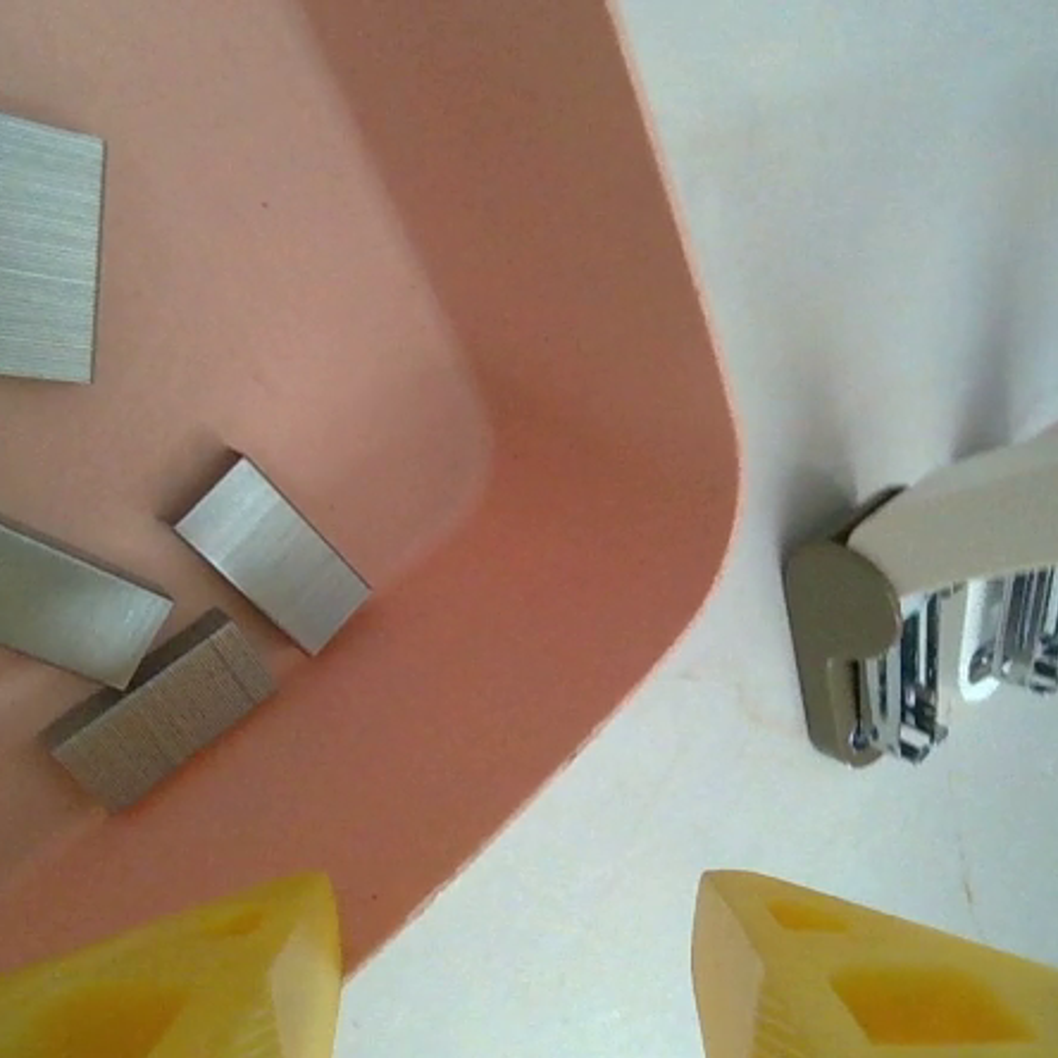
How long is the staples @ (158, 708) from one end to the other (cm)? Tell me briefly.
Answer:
About 2.7 centimeters.
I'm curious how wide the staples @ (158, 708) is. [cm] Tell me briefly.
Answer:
That'd be about 1.3 centimeters.
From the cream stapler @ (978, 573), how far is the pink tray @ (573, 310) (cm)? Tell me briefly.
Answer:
It comes to 9.0 centimeters.
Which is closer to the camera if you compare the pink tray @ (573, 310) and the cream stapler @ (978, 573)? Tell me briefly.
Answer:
the pink tray
